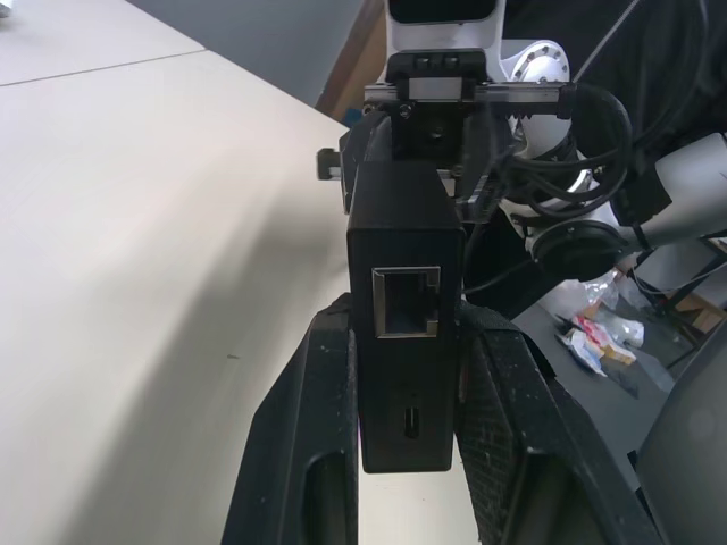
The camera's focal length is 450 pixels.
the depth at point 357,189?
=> About 3.6 inches from the camera.
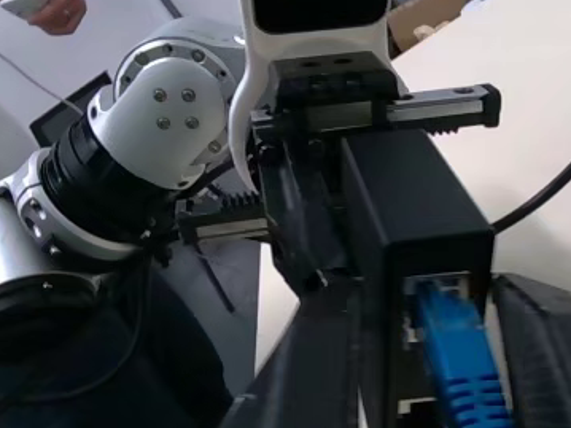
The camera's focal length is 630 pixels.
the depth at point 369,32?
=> About 6.7 inches from the camera.
